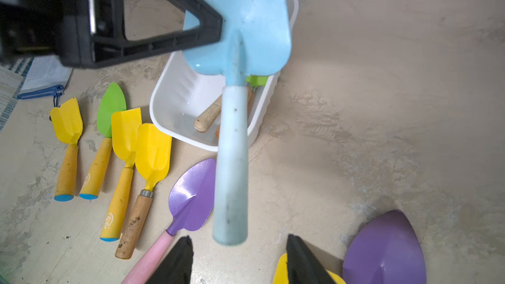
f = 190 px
<question>If this photo were flipped horizontally, which side of the bright green shovel at pixel (x=112, y=103) would the purple shovel at pixel (x=384, y=270) appear on, right or left?
[1] left
[2] right</question>
<answer>[1] left</answer>
<question>With the picture turned half a revolution, where would the gripper lie relative to the yellow shovel at pixel (x=126, y=119), left or right?
[1] left
[2] right</question>
<answer>[1] left</answer>
<question>Which of the bright green shovel at pixel (x=112, y=103) or the purple shovel at pixel (x=384, y=270) could the wrist camera touch with a longer straight move?
[1] the purple shovel
[2] the bright green shovel</question>
<answer>[2] the bright green shovel</answer>
<question>Along the image's horizontal, which way should someone push the bright green shovel at pixel (x=112, y=103) to move it toward the purple shovel at pixel (x=384, y=270), left or right?
[1] right
[2] left</question>
<answer>[1] right</answer>
<question>Were both items moved onto the same ray from the camera without changing their distances, which would be the occluded one, the yellow shovel at pixel (x=126, y=119) or the purple shovel at pixel (x=384, y=270)?
[1] the yellow shovel
[2] the purple shovel</question>
<answer>[1] the yellow shovel</answer>
<question>The yellow shovel at pixel (x=126, y=119) sits toward which compass direction, east or west, if this photo was taken with the camera level and looking south?
[1] east
[2] west</question>
<answer>[1] east</answer>
